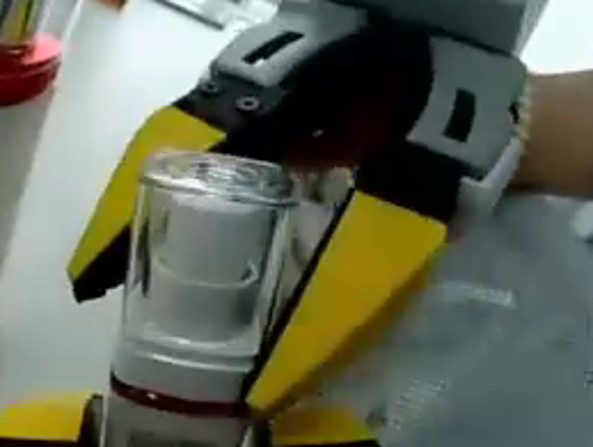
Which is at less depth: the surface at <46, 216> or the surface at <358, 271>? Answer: surface at <358, 271>
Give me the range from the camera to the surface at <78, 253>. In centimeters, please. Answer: 9.1
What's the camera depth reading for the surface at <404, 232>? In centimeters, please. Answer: 9.2
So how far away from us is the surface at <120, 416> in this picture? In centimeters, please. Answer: 8.2
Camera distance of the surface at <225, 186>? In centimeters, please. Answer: 8.2
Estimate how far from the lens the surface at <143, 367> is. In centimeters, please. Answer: 7.9
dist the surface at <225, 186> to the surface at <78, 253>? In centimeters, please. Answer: 3.5
